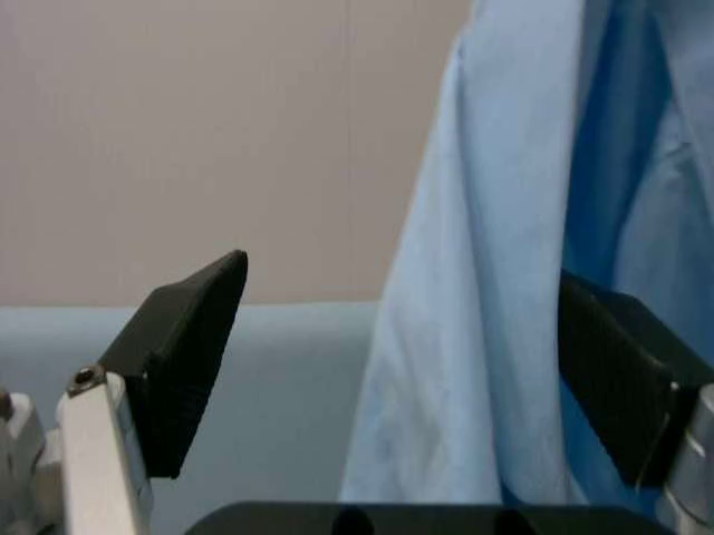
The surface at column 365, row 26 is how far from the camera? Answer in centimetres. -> Approx. 64.1 centimetres.
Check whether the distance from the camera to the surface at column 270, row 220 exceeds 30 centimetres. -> Yes.
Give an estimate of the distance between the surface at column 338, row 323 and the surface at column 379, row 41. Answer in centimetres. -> Approx. 38.7 centimetres.
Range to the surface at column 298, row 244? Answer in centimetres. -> Approx. 66.4 centimetres.
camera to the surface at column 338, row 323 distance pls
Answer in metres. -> Approx. 0.660 metres.
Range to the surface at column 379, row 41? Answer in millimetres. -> Approx. 643 millimetres.
